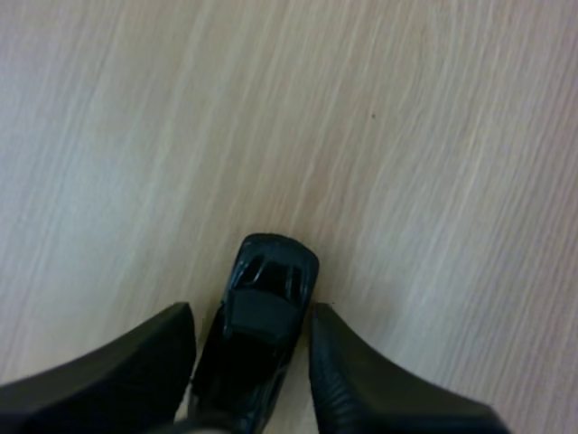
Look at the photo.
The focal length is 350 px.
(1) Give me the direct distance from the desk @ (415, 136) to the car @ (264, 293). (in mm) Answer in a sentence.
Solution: The distance of the desk @ (415, 136) from the car @ (264, 293) is about 78 millimetres.
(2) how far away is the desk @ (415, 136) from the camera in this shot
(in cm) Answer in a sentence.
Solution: The z-distance from the camera to the desk @ (415, 136) is 12.7 centimetres.
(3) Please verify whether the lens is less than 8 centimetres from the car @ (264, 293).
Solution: No
